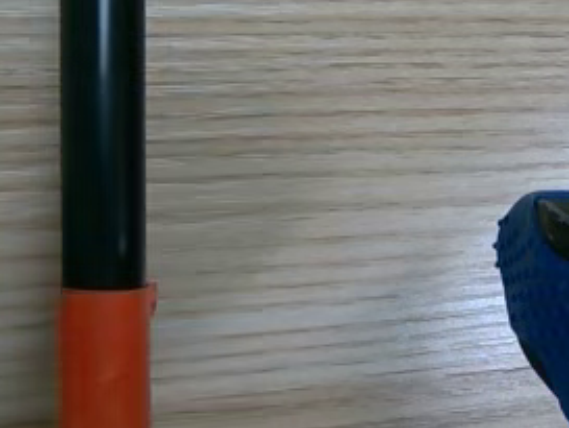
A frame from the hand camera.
between the surface at [167, 347] and the black rod @ [101, 9] which is further from camera
=> The surface at [167, 347] is more distant.
What's the depth to the surface at [71, 316]?
=> About 11.4cm.
Could you estimate how far the surface at [71, 11] is from the camera?
=> About 11.5cm.
